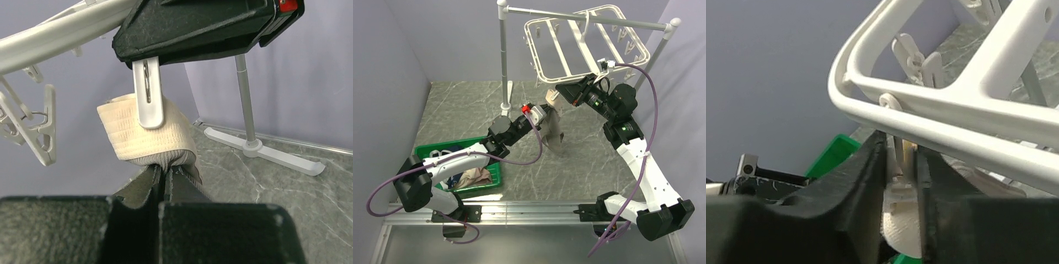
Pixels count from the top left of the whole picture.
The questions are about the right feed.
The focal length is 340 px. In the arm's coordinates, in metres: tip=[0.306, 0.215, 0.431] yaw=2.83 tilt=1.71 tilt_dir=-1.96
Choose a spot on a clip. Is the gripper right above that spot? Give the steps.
Clip: at (907, 170)
Where the gripper would land: (901, 138)
Error right in the picture ~ 0.006 m
Error up in the picture ~ -0.022 m
Picture right, in the arm's axes = (cos(yaw), sin(yaw)) = (cos(2.83), sin(2.83)) = (-0.952, 0.307)
Picture up, in the arm's axes = (-sin(yaw), cos(yaw)) = (-0.307, -0.952)
Move = error right * picture right + error up * picture up = 0.006 * (-0.952, 0.307) + (-0.022) * (-0.307, -0.952) = (0.001, 0.023) m
Goal = tip + move = (0.306, 0.215) + (0.001, 0.023) = (0.307, 0.238) m
Length of the move = sqrt(0.001**2 + 0.023**2) = 0.023 m
Lined up (within 0.02 m)? 0.023 >= 0.02, so no
